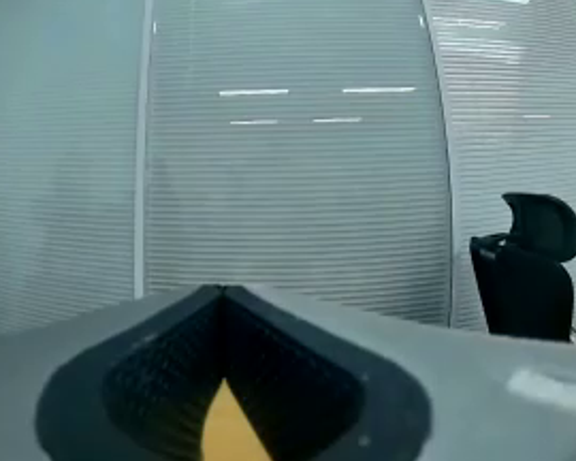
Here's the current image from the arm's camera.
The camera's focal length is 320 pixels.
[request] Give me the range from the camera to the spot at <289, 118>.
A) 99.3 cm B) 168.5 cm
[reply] A) 99.3 cm
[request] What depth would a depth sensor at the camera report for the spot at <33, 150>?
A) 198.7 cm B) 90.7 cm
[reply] B) 90.7 cm
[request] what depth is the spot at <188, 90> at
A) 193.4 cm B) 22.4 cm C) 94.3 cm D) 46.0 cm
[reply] C) 94.3 cm
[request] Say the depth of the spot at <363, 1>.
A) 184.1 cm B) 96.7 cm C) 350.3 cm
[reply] B) 96.7 cm
